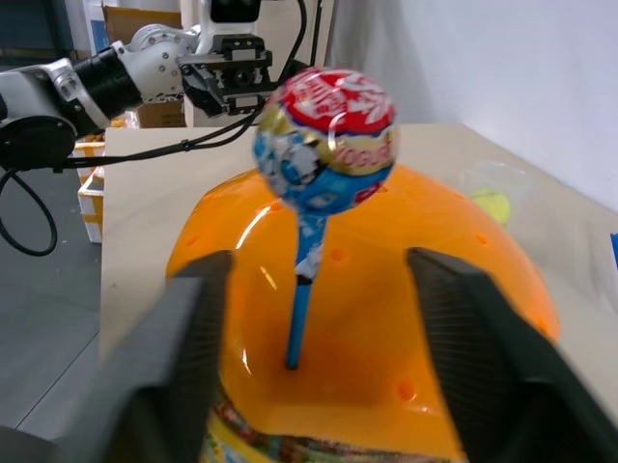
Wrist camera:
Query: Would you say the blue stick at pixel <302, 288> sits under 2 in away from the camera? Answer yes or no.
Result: no
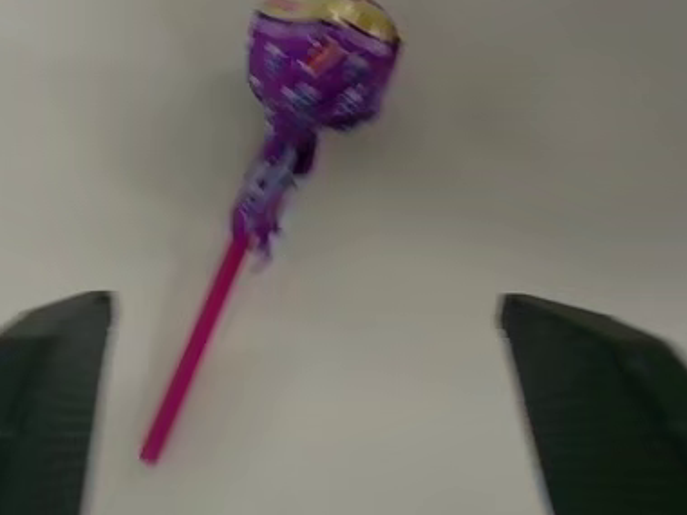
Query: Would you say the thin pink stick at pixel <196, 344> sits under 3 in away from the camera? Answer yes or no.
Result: no
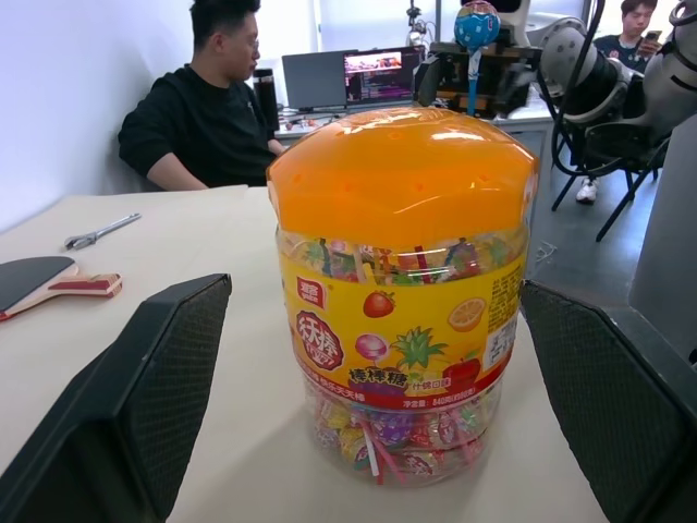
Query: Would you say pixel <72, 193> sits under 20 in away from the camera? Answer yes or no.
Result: no
